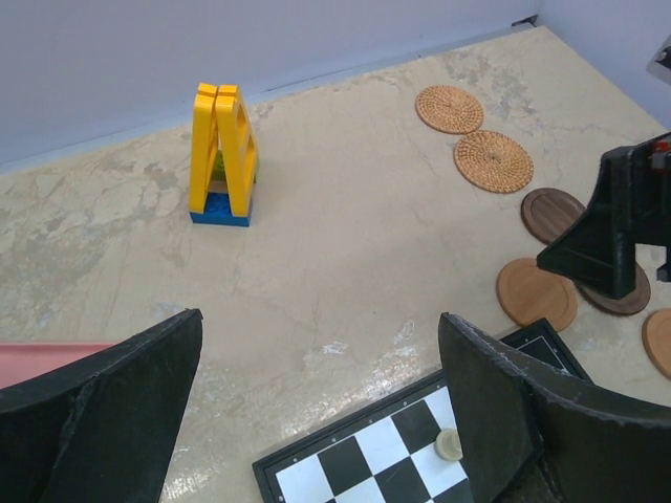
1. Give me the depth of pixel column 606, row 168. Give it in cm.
Looks like 25.7 cm.
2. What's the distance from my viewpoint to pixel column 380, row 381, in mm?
394 mm from the camera.
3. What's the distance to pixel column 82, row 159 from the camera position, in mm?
Somewhere near 493 mm.
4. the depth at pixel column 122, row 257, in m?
Estimated at 0.435 m.
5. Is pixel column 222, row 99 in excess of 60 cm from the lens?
no
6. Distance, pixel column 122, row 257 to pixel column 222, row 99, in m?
Somewhere around 0.205 m.
